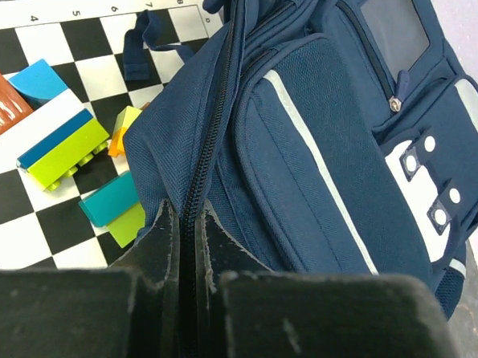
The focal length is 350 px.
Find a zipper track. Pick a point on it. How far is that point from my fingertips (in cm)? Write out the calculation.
Where the fingertips would meet: pixel (189, 205), depth ~ 15.0 cm
Zipper track: pixel (371, 53), depth ~ 27.3 cm
Ahead = object depth - fingertip depth = 27.3 - 15.0 = 12.3 cm
Right of the fingertips ~ 14.3 cm
Down from the fingertips ~ -10.7 cm
Straight-line distance = sqrt(ahead**2 + right**2 + down**2) = sqrt(12.3**2 + 14.3**2 + (-10.7)**2) = 21.7 cm
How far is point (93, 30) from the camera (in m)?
0.314
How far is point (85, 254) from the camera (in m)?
0.285
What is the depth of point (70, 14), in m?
0.306
